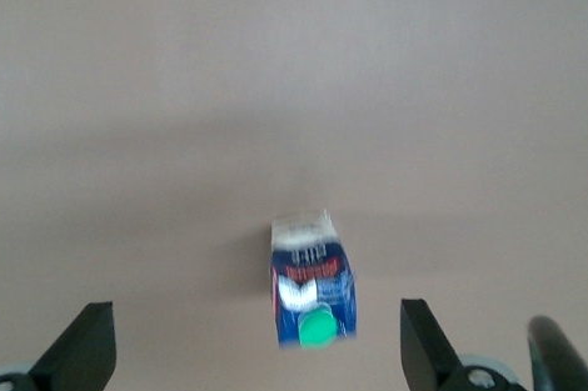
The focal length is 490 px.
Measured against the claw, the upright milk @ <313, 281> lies right.
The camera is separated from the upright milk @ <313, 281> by 42.3 cm.
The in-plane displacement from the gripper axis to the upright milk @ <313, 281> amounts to 3.4 cm to the right and 10.1 cm down.
